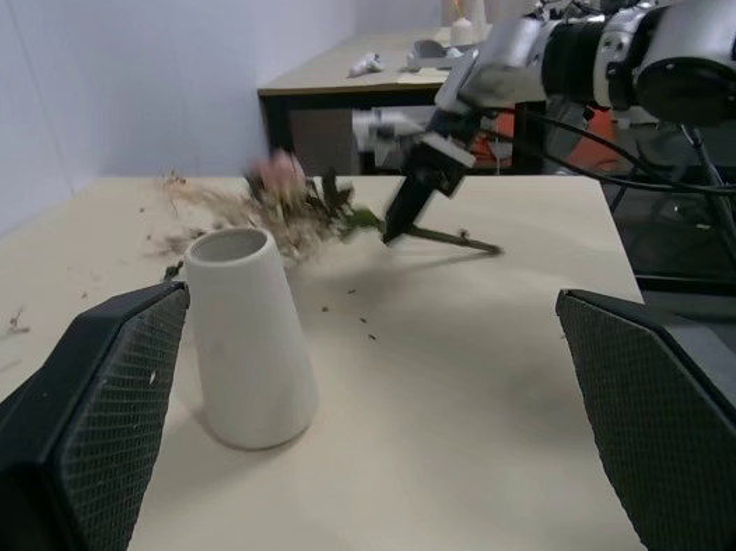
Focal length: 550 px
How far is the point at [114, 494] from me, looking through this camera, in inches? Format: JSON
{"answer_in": 2.7}
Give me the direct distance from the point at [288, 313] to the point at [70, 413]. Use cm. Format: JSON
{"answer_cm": 27.4}
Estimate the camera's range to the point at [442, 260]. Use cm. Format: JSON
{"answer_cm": 56.0}
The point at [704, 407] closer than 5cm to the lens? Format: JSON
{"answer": false}
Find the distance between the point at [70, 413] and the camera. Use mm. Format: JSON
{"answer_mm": 61}
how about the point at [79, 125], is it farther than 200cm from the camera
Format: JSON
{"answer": false}
